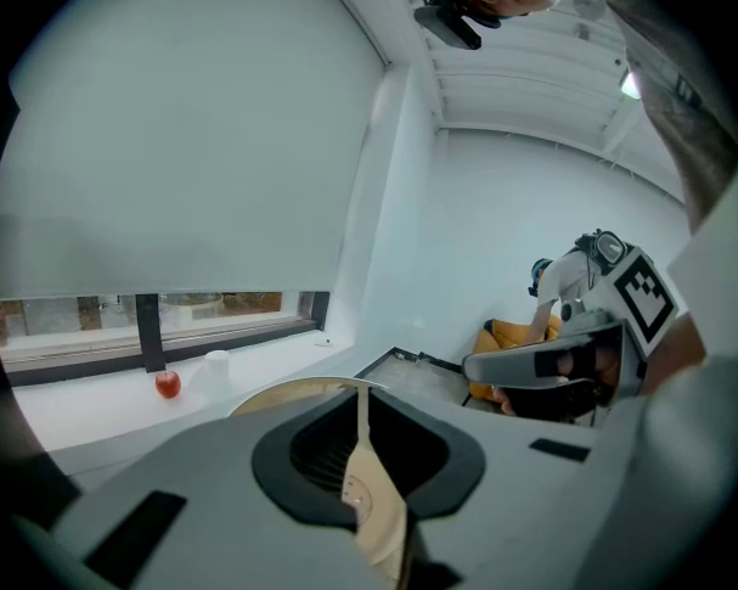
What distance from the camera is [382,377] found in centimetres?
145.1

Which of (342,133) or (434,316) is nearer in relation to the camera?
(342,133)

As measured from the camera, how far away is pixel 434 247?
5.910 ft

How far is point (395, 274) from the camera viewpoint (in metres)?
1.40

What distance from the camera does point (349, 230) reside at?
41.68 inches

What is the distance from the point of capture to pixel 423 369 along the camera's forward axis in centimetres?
172.7

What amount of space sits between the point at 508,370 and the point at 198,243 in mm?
737

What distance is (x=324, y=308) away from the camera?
1157 millimetres

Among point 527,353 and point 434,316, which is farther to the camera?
point 434,316

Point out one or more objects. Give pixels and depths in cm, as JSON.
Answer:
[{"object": "white cup", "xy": [215, 369], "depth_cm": 44.9}]

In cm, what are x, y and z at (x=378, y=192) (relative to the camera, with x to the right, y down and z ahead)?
(5.7, -58.9, 98.1)

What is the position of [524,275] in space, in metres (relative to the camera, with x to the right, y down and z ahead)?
(1.496, -0.194, 1.463)

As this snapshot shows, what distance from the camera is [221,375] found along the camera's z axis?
462 mm

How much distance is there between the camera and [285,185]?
644 mm

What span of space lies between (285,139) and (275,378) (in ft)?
3.06

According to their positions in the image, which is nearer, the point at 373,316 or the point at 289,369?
the point at 289,369

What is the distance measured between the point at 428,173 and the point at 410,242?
844 mm

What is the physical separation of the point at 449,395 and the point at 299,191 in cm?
171.1
